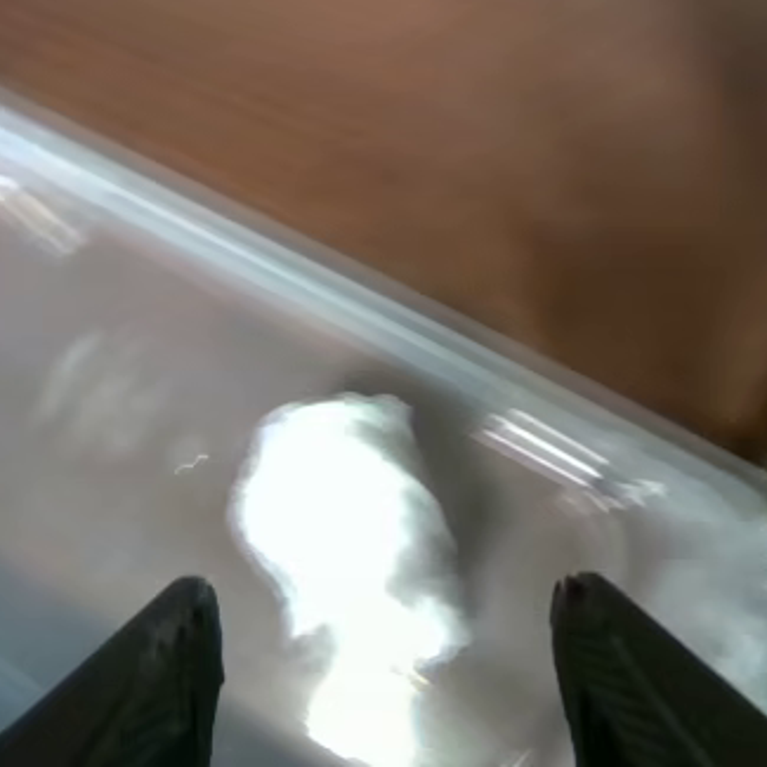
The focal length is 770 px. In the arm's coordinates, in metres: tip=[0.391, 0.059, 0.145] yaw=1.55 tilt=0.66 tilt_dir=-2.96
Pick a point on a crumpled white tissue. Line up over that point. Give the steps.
Crumpled white tissue: pixel (350, 539)
Going straight down, the gripper lands at: (454, 543)
Offset right in the picture ~ -0.028 m
Offset up in the picture ~ 0.002 m
Picture right, in the arm's axes = (cos(yaw), sin(yaw)) = (cos(1.55), sin(1.55)) = (0.021, 1.000)
Picture up, in the arm's axes = (-sin(yaw), cos(yaw)) = (-1.000, 0.021)
Move = offset right * picture right + offset up * picture up = -0.028 * (0.021, 1.000) + 0.002 * (-1.000, 0.021) = (-0.003, -0.028) m
Goal = tip + move = (0.391, 0.059) + (-0.003, -0.028) = (0.388, 0.031) m
Distance to move = sqrt((-0.003)**2 + (-0.028)**2) = 0.028 m
Lined up already (within 0.02 m)? 0.028 >= 0.02, so no
